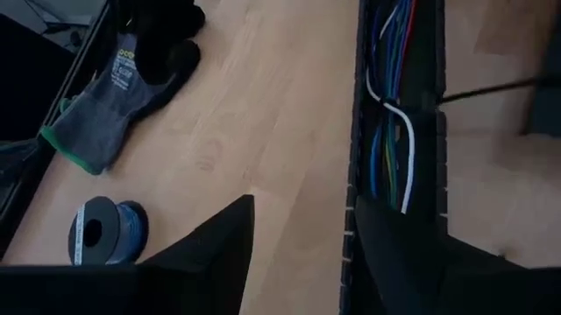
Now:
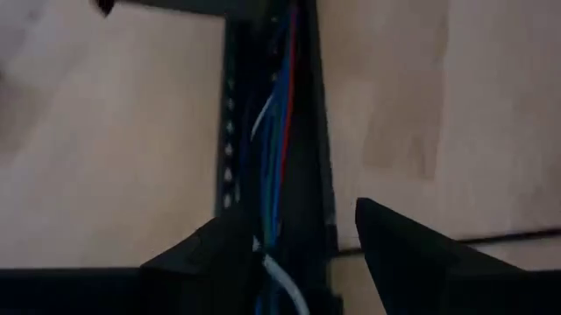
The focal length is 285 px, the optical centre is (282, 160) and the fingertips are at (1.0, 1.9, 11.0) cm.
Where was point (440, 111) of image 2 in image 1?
out of view
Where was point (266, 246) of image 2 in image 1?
[387, 97]
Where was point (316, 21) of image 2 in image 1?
out of view
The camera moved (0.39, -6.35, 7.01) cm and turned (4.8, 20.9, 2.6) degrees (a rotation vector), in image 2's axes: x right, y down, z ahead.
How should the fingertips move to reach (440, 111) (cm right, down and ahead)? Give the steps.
Match in image 1: out of view, so can't triangulate
Depth by eye ~ 17.8 cm
Right of the camera = (x - centre x) * depth / focal length = (440 - 282) * 17.8 / 285 = 9.9 cm
Down from the camera = (y - centre y) * depth / focal length = (111 - 160) * 17.8 / 285 = -3.1 cm
Offset = (right, down, depth) - fingertips = (9.9, -3.1, 17.8) - (1.0, 1.9, 11.0) = (8.9, -5.0, 6.8) cm
Is that point where the fingertips would close? no
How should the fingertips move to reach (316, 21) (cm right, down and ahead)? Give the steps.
Match in image 1: out of view, so can't triangulate
Depth by eye ~ 20.1 cm
Right of the camera = (x - centre x) * depth / focal length = (316 - 282) * 20.1 / 285 = 2.4 cm
Down from the camera = (y - centre y) * depth / focal length = (21 - 160) * 20.1 / 285 = -9.8 cm
Offset = (right, down, depth) - fingertips = (2.4, -9.8, 20.1) - (1.0, 1.9, 11.0) = (1.4, -11.7, 9.1) cm
Is that point where the fingertips would close? no
